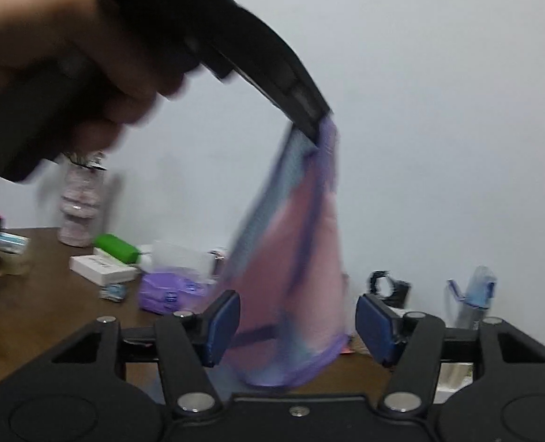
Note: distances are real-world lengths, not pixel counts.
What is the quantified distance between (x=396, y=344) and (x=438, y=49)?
88.0 cm

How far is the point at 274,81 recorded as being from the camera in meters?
0.16

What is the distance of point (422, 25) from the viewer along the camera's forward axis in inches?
29.25

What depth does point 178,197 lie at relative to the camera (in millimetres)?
986

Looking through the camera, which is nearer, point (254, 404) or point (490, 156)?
point (254, 404)

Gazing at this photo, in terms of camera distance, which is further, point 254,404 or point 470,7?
point 470,7

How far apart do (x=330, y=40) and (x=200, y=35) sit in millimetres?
809

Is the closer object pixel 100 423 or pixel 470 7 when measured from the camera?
pixel 100 423

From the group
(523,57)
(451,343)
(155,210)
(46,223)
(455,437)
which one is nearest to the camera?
(455,437)

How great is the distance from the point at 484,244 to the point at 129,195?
101.3 centimetres

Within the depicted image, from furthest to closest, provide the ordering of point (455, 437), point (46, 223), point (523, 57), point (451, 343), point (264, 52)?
point (46, 223) > point (523, 57) > point (264, 52) > point (451, 343) > point (455, 437)

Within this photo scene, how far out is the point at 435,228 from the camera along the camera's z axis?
0.76m

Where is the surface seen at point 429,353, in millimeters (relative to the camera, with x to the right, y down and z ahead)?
(37, 32, 73)

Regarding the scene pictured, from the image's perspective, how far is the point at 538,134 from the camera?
658mm

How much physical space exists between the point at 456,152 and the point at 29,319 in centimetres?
93.9

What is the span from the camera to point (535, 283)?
665mm

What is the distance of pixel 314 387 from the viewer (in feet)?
1.73

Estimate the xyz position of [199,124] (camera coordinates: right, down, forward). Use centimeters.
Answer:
(-21.1, -27.4, 96.4)

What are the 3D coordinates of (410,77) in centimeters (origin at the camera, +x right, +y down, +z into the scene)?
(33.5, -35.7, 76.4)

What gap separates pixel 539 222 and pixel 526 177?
0.372 ft

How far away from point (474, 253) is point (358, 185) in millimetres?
328

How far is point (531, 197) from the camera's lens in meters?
0.67

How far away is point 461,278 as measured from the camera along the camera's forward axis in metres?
0.73
